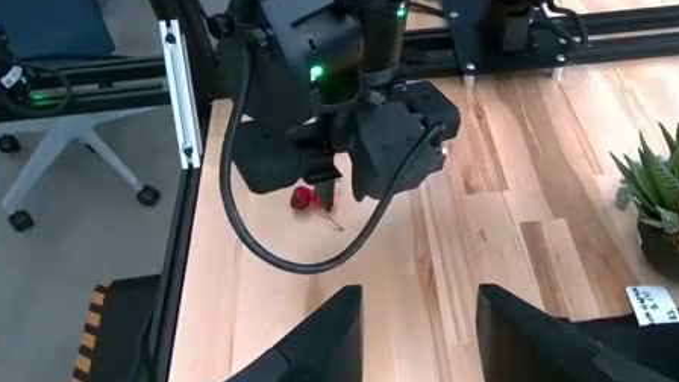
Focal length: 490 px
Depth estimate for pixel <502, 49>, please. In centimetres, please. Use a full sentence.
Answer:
The camera sees pixel <502, 49> at a depth of 57.9 centimetres.
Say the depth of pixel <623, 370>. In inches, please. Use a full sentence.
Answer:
The camera sees pixel <623, 370> at a depth of 2.4 inches.
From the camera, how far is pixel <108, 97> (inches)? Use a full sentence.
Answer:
Looking through the camera, pixel <108, 97> is about 24.1 inches away.
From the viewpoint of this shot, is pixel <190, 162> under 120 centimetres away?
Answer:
yes
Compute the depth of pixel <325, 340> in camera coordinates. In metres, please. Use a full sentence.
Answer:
Pixel <325, 340> sits 0.076 metres from the camera.
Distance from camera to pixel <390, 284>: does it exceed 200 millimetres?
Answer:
yes
